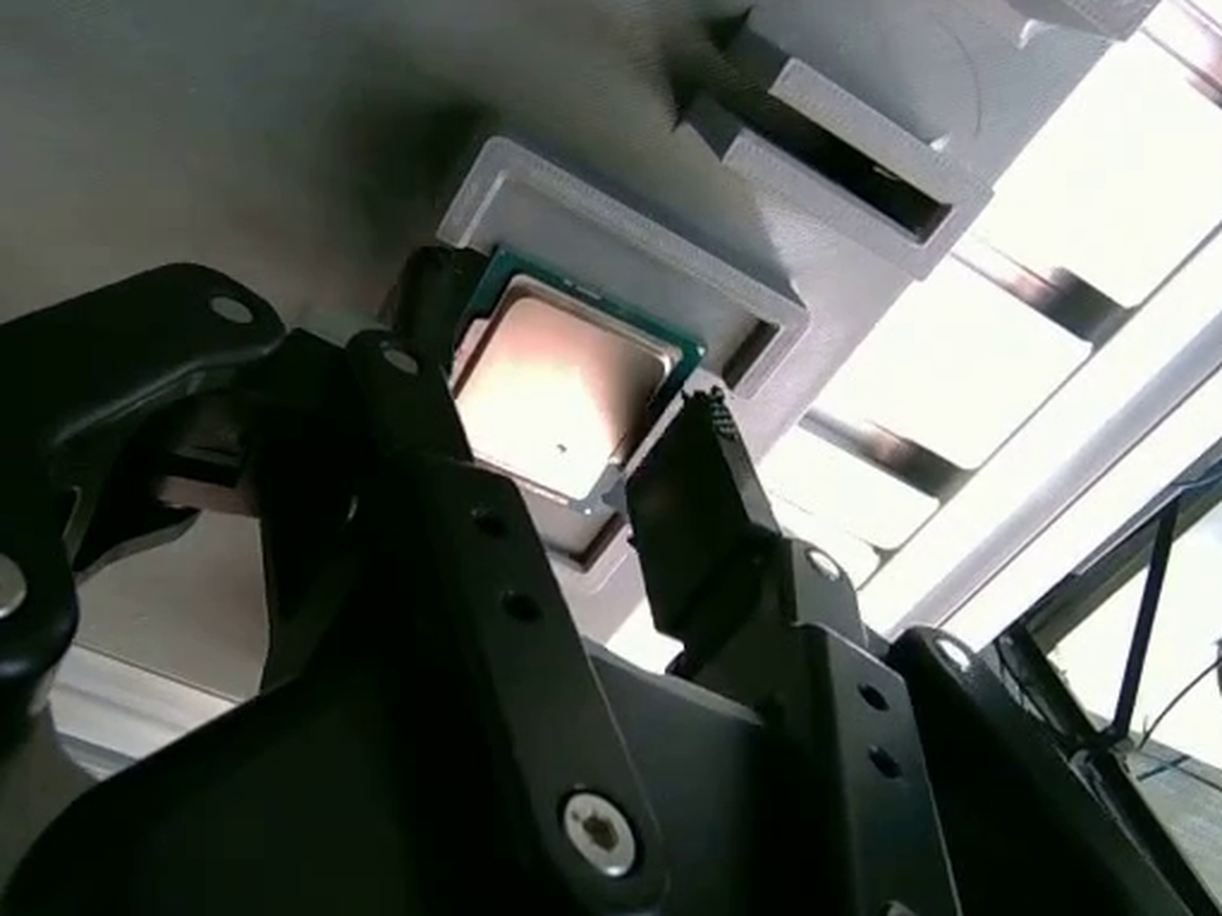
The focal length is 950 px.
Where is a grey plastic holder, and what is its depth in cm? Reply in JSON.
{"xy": [814, 144], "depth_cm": 13.1}
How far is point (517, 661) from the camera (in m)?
0.075
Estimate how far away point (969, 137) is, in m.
0.144
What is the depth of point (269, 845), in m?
0.061
